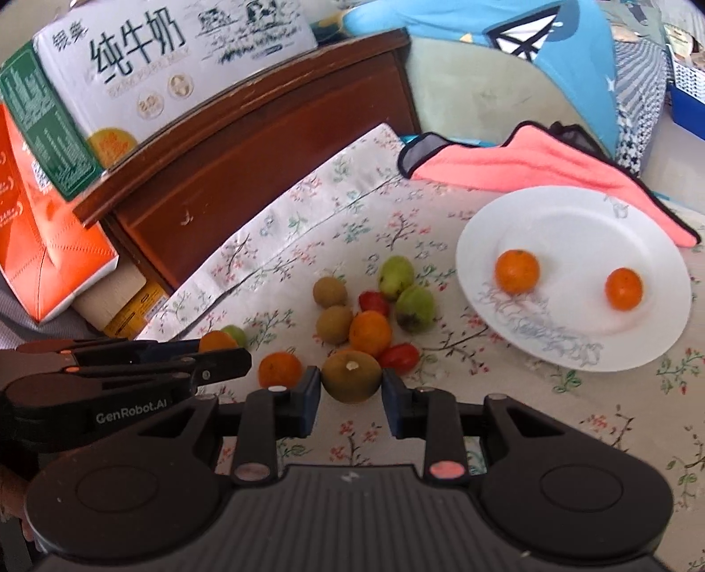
3D dist the spot at pixel (588, 395) to the spot at pixel (489, 189) (millimeters) = 244
camera range to the spot at pixel (238, 310) (millimeters) = 320
the spot at pixel (273, 193) depth (from camera) (millimeters) = 392
lens-to-spot at pixel (537, 153) distance (millimeters) = 293
